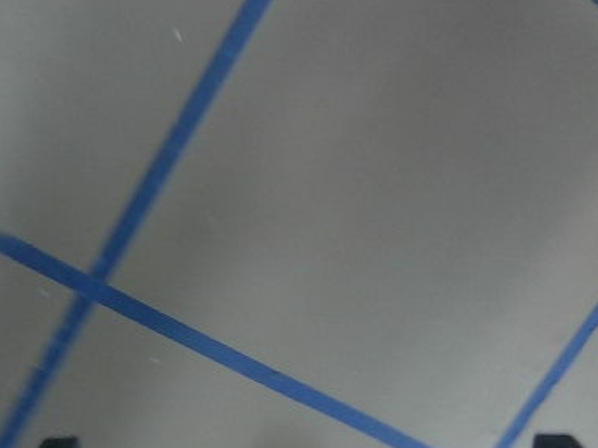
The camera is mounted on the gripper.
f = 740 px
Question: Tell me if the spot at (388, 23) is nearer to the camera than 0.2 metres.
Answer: no

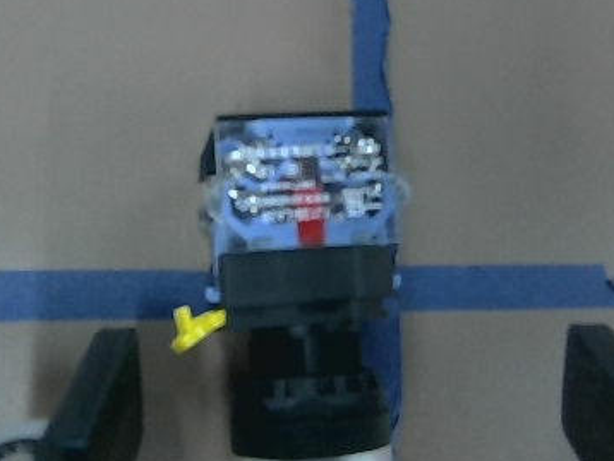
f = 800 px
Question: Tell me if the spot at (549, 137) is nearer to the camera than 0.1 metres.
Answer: no

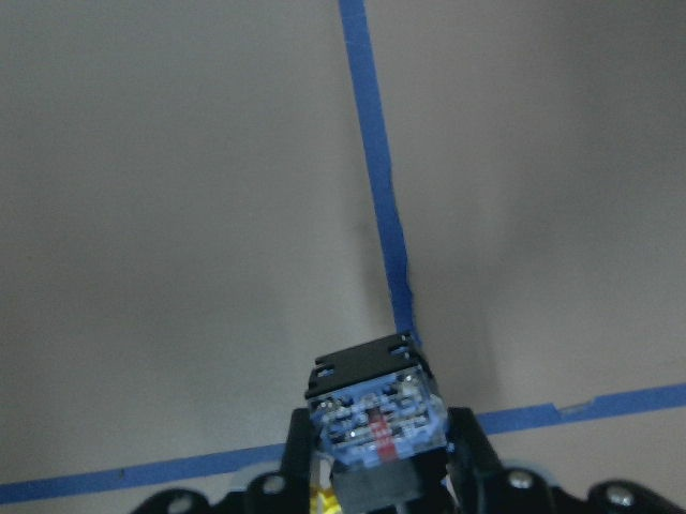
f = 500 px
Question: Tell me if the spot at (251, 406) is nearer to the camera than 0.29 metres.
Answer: yes

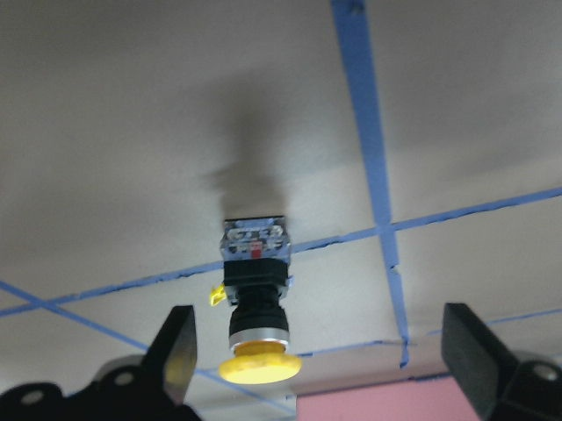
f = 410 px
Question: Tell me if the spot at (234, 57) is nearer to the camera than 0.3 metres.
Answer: yes

